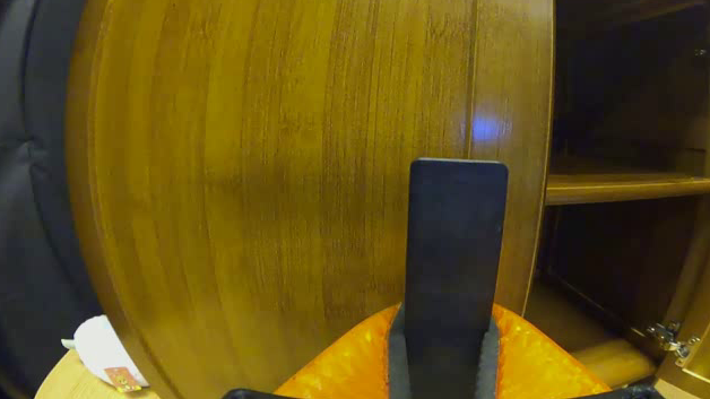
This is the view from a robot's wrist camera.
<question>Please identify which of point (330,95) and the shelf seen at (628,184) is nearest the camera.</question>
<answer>point (330,95)</answer>
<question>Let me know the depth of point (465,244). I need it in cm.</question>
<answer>11.3</answer>
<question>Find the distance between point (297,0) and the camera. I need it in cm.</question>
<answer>17.4</answer>
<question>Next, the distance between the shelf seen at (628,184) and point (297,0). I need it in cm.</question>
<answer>29.9</answer>
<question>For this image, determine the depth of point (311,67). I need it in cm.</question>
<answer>18.3</answer>
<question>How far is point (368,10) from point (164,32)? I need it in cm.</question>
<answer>13.8</answer>
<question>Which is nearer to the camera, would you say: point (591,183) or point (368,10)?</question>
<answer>point (368,10)</answer>
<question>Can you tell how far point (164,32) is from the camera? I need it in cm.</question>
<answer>19.2</answer>
